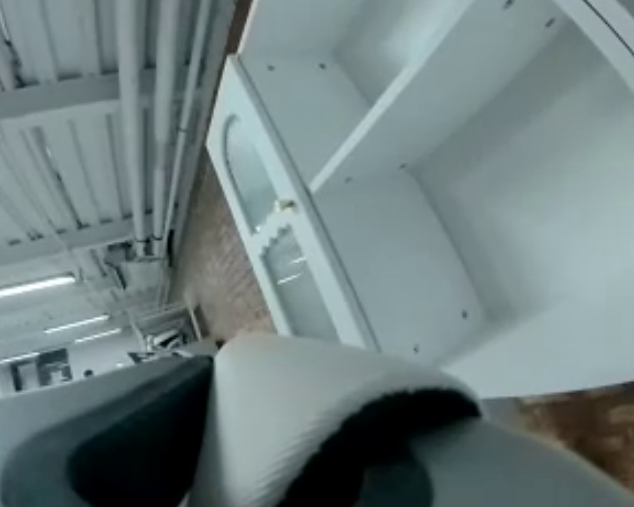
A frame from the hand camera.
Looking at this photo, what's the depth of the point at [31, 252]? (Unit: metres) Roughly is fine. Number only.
2.58
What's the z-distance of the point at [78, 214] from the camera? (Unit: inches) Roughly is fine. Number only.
103
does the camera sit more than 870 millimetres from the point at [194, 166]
Yes
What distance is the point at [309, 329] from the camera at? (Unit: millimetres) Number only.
622
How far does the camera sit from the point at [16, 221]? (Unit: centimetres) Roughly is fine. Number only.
219
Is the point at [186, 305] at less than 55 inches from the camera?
No
